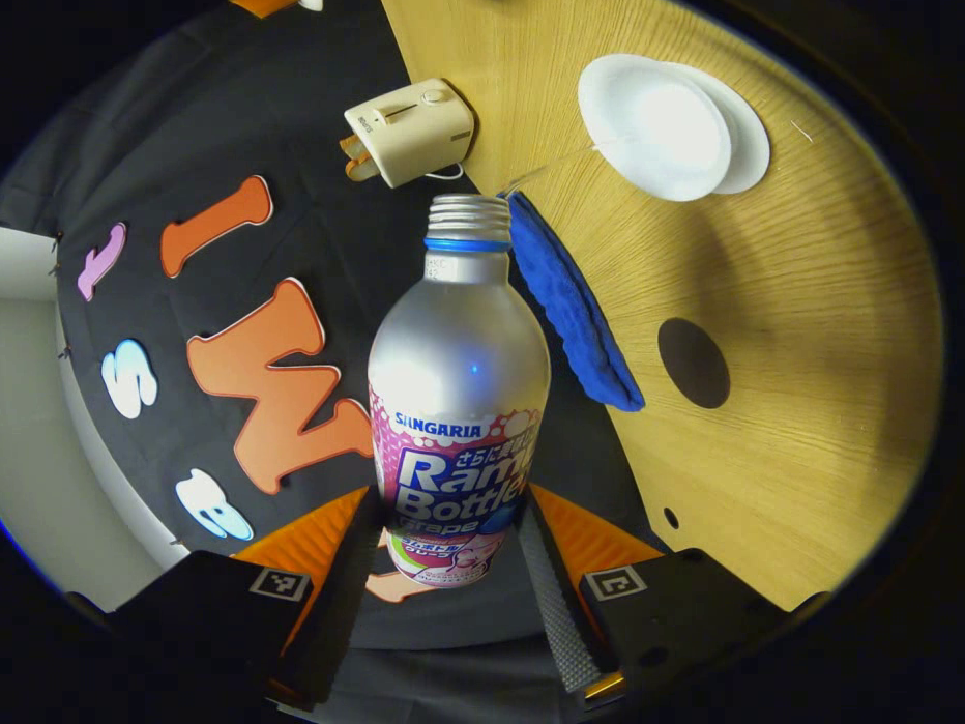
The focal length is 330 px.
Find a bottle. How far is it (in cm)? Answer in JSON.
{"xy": [459, 352], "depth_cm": 8.4}
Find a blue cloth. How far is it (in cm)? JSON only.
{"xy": [551, 271], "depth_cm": 35.3}
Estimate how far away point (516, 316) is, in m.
0.091
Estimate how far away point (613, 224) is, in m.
0.231
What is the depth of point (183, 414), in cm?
52.4
